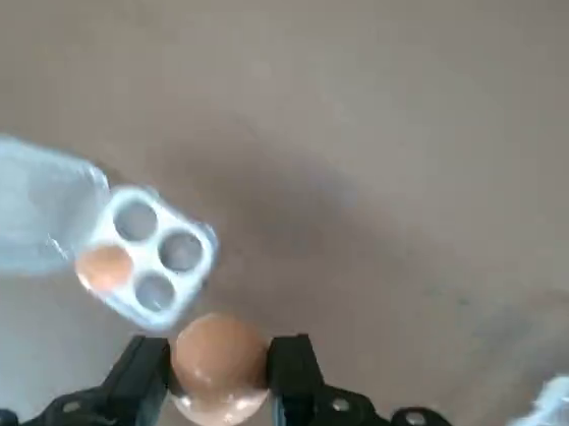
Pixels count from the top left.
the brown egg seen at 104,268 physical width: 43 millimeters
estimated depth of the brown egg seen at 104,268: 328 millimeters
